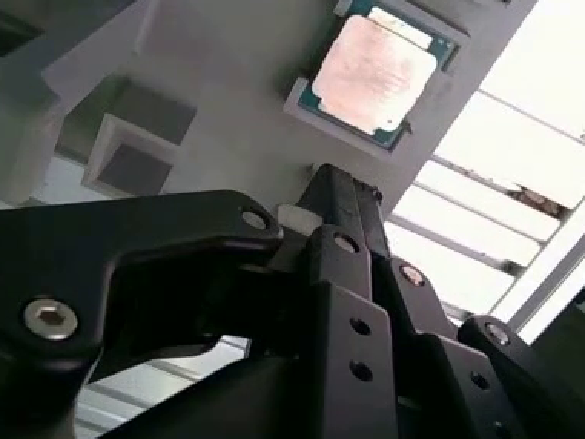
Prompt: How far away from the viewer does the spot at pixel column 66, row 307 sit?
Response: approximately 7.5 cm

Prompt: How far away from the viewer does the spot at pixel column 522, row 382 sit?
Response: approximately 10.8 cm

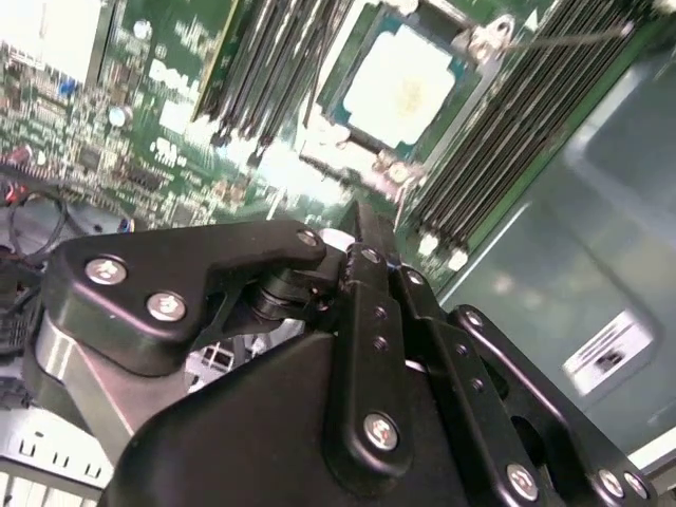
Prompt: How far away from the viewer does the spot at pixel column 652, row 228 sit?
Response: approximately 15.3 cm

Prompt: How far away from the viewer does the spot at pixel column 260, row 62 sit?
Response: approximately 20.4 cm

